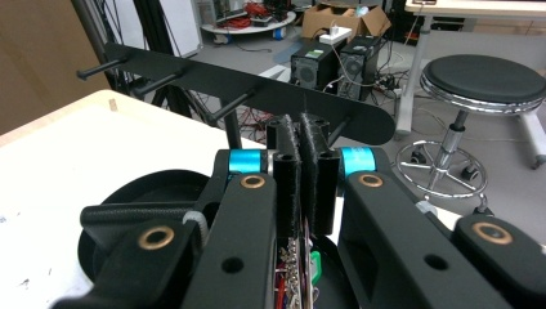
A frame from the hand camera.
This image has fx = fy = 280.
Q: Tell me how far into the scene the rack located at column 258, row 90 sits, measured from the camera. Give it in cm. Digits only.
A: 18
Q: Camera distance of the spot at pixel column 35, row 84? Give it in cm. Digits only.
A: 151
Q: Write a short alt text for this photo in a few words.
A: Black robot gripper facing a pegged rack in a workshop
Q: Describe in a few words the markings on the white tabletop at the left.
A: Small dark specks
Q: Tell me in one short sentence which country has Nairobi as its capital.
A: Nairobi is the capital of Kenya.
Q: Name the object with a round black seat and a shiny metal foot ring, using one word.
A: Stool
